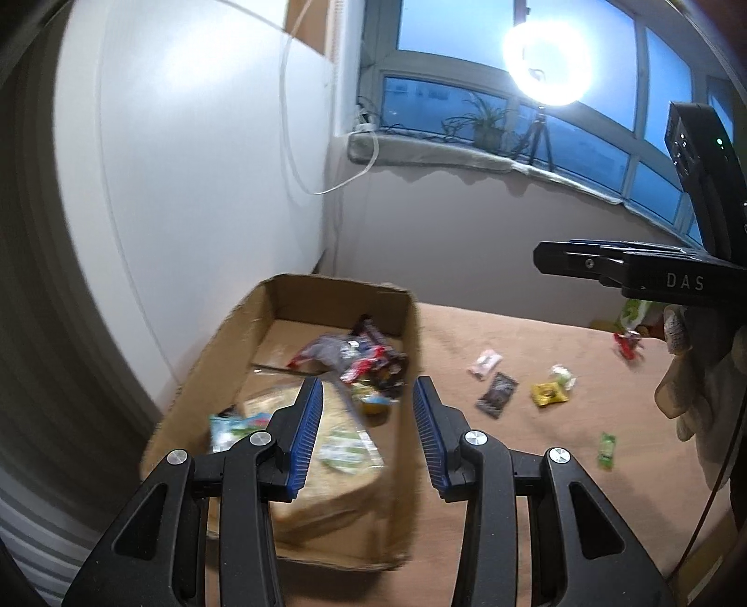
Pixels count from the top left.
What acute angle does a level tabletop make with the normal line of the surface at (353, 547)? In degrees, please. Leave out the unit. 87
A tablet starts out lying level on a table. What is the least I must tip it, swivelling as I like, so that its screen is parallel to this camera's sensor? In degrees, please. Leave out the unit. 54
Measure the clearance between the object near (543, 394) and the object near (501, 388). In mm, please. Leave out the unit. 22
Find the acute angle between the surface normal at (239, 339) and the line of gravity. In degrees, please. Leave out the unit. 78
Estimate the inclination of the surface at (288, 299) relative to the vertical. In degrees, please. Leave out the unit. 8
